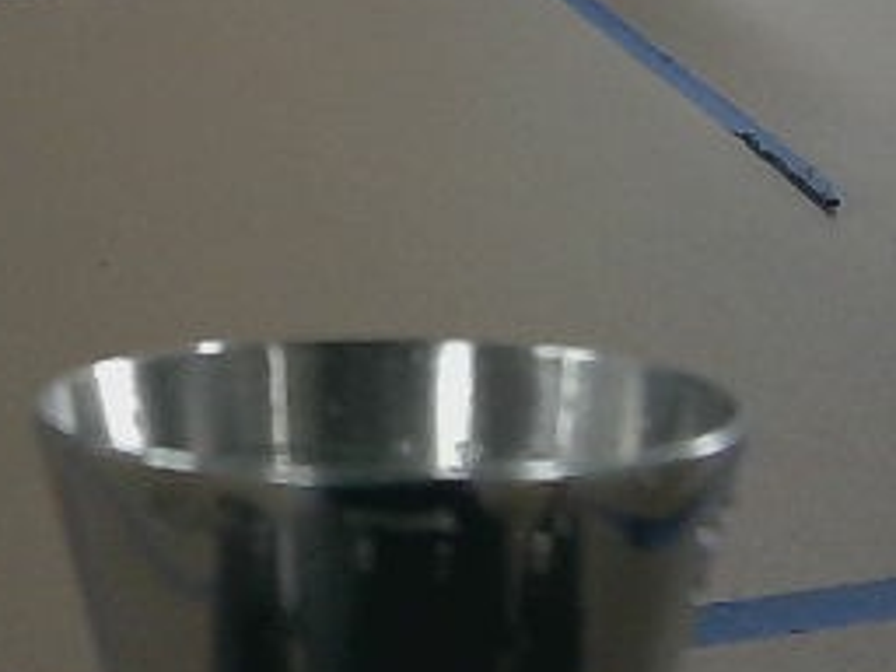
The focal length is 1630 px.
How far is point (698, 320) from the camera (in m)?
0.384
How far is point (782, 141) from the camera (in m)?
0.483
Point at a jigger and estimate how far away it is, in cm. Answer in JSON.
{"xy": [313, 659], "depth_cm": 17.4}
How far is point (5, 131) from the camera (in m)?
0.503
